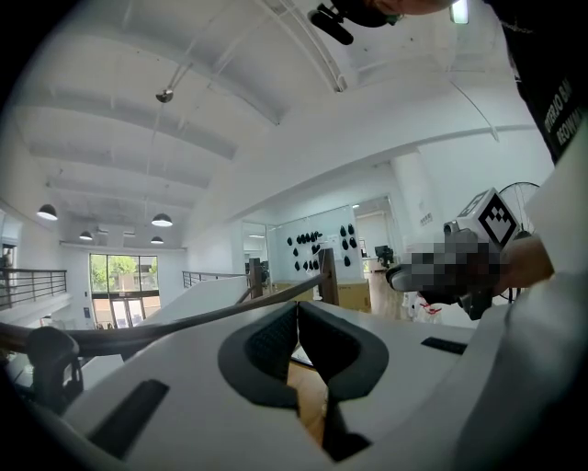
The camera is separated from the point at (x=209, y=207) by 3.36 meters.
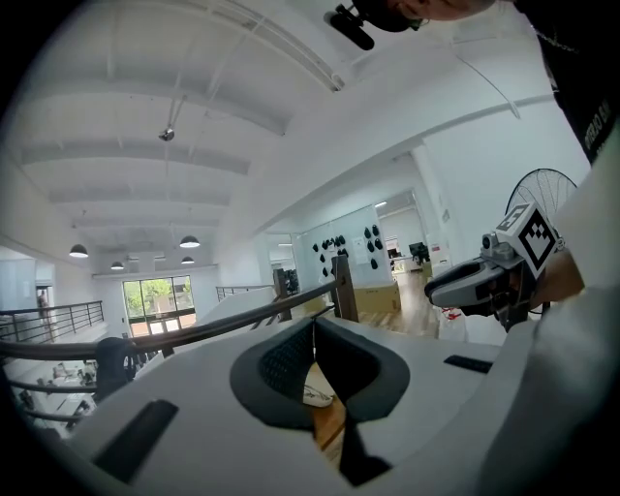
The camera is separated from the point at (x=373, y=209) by 3.18 meters.
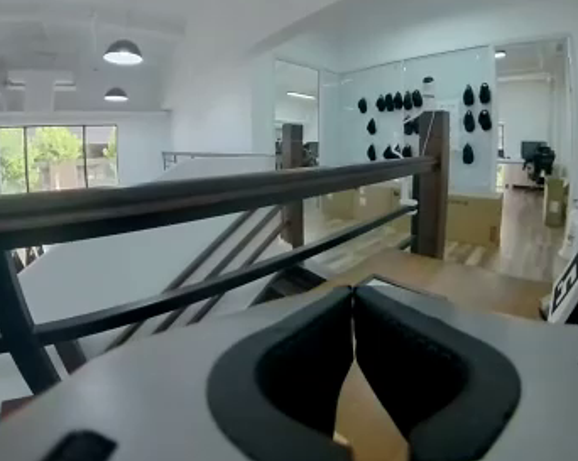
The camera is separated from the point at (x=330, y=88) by 3.64 meters.
